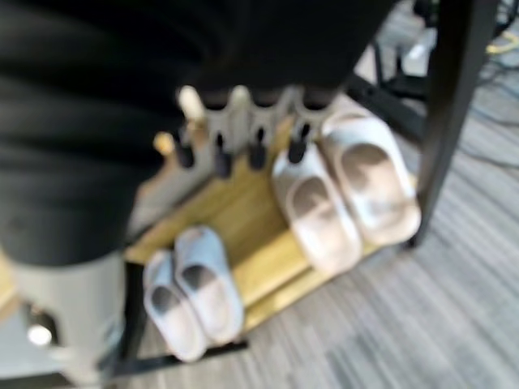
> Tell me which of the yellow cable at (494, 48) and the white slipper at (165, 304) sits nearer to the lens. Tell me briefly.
Looks like the white slipper.
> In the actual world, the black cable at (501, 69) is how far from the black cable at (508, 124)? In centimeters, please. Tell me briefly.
That's roughly 16.5 centimeters.
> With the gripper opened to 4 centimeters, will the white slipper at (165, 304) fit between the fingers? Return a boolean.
false
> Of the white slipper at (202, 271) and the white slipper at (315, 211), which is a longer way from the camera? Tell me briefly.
The white slipper at (202, 271).
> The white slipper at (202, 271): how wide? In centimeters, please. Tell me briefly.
I'd estimate 9.7 centimeters.
